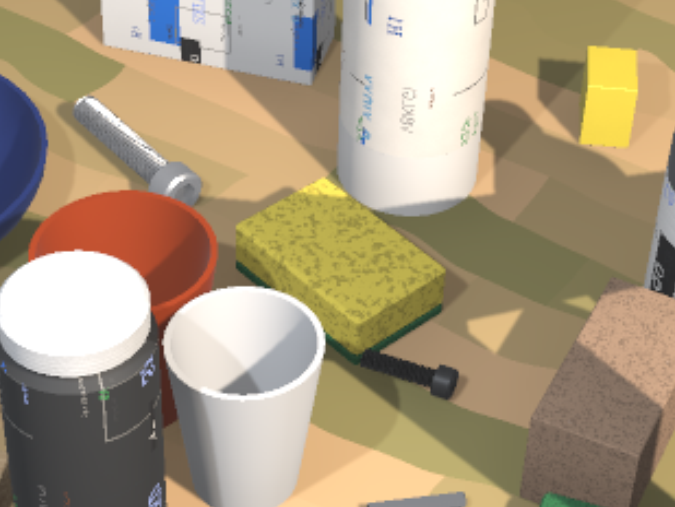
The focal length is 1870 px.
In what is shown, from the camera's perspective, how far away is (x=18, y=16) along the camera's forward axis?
110.9 centimetres

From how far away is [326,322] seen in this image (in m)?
0.910

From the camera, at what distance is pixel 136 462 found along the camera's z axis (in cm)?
75.1

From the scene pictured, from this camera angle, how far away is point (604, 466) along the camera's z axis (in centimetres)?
81.1

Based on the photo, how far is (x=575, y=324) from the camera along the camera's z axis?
934 millimetres

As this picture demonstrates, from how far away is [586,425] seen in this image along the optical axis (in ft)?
2.657

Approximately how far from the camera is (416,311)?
91.9 cm
